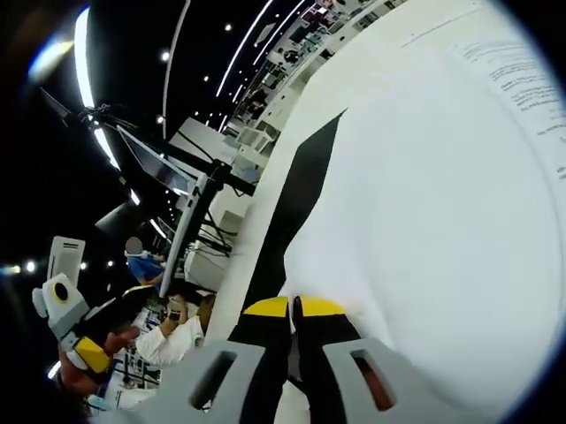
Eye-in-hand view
Question: Estimate depth: the point at (240, 250). I need it in m. Just the number.
Answer: 0.349

Question: Tell me if the sheet @ (416, 203) is farther away than the point at (450, 223).
Answer: Yes.

Question: Checking: how far is the point at (384, 314) from my camera right now? I need it in m. Just the number.
Answer: 0.075

Question: Taking depth into account, what's the distance between the point at (271, 108) and the sheet @ (416, 203)? I need it in m. Just the number.
Answer: 2.804

Question: How far is the point at (450, 223) from the point at (240, 250)? I need it in m. Just the number.
Answer: 0.339

Question: What's nearer the camera in this picture, the point at (271, 108) or the point at (371, 105)?
Answer: point at (371, 105)

Question: From the camera, how far is the point at (363, 146)? I need it in m. Just the number.
Answer: 0.157

Question: How far is the point at (284, 243) from where the picture was taken? I need it in m. Just the number.
Answer: 0.210

